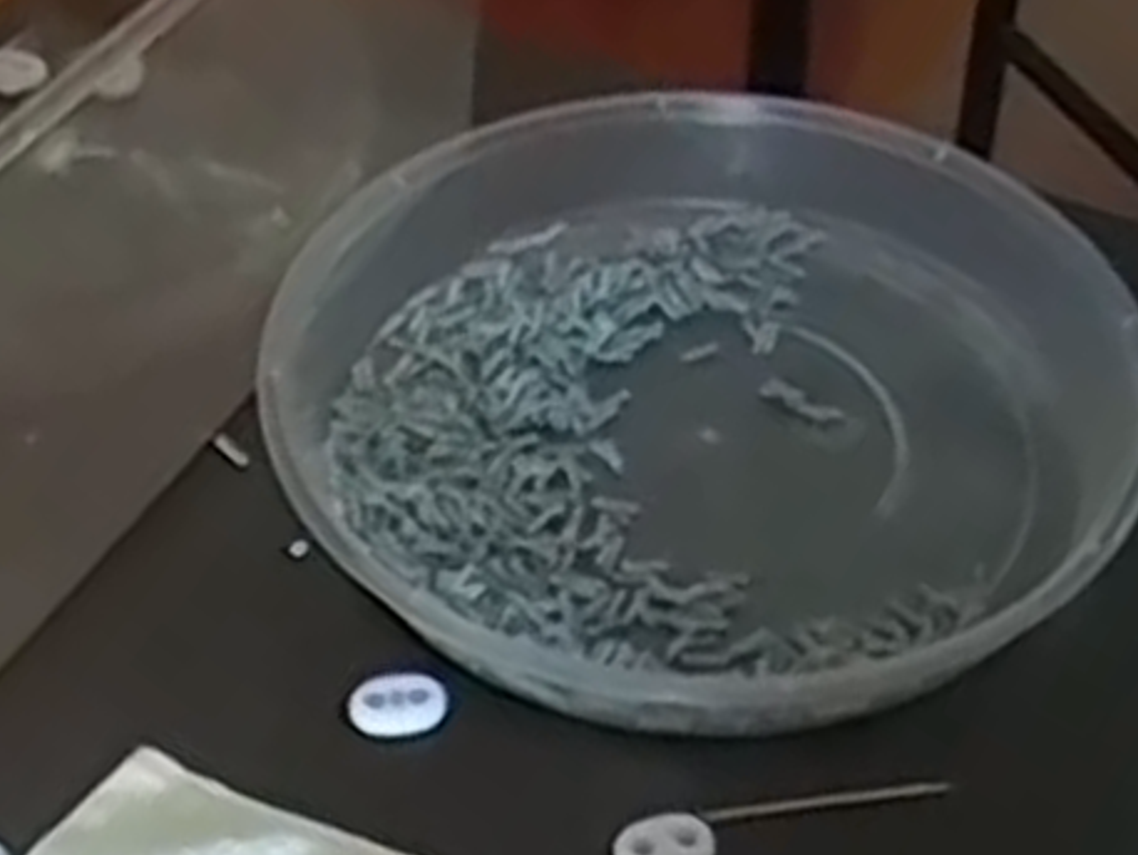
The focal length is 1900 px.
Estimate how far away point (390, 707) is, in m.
0.455
